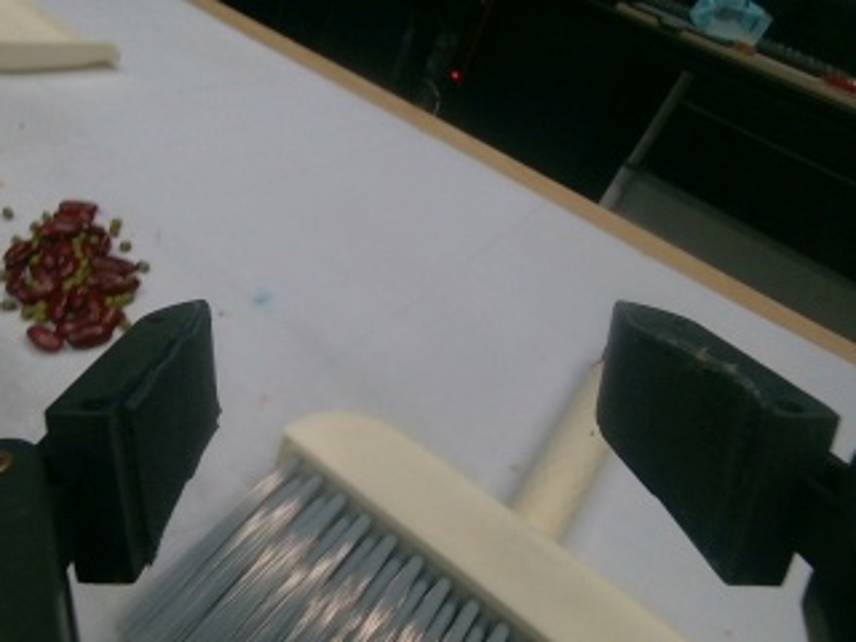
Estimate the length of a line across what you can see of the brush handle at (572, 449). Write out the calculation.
Actual span ≈ 2.4 cm
Opposite edges: (550, 437), (601, 465)
Span in pixels = √((601 - 550)² + (465 - 437)²) = 58 px
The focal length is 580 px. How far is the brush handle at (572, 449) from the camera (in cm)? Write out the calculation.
Depth = focal length × actual span / span in pixels = 580 × 2.4 / 58 = 24.0 cm
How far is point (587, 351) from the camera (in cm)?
30.5
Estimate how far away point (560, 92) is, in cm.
166.5
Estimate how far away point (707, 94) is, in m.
1.398
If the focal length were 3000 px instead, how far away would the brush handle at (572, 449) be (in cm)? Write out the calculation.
Depth = focal length × actual span / span in pixels = 3000 × 2.4 / 58 = 124.1 cm
